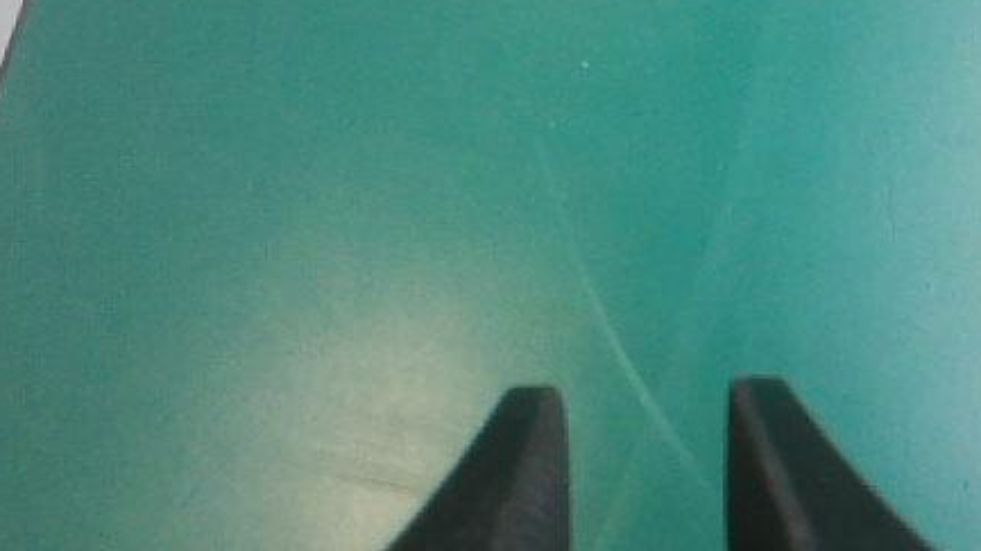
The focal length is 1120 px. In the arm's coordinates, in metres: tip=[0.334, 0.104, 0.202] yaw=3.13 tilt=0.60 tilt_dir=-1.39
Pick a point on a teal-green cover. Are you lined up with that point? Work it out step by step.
Teal-green cover: pixel (939, 21)
Going straight down, the gripper lands at: (715, 445)
Gap right in the image ≈ 0.052 m
Gap up in the image ≈ 0.088 m
Image right, in the arm's axes = (cos(yaw), sin(yaw)) = (cos(3.13), sin(3.13)) = (-1.000, 0.012)
Image up, in the arm's axes = (-sin(yaw), cos(yaw)) = (-0.012, -1.000)
Move = gap right × image right + gap up × image up = 0.052 × (-1.000, 0.012) + 0.088 × (-0.012, -1.000) = (-0.053, -0.087) m
Goal = tip + move = (0.334, 0.104) + (-0.053, -0.087) = (0.281, 0.017) m
Length of the move = √((-0.053)² + (-0.087)²) = 0.102 m
Lined up (within 0.02 m)? 0.102 ≥ 0.02, so no
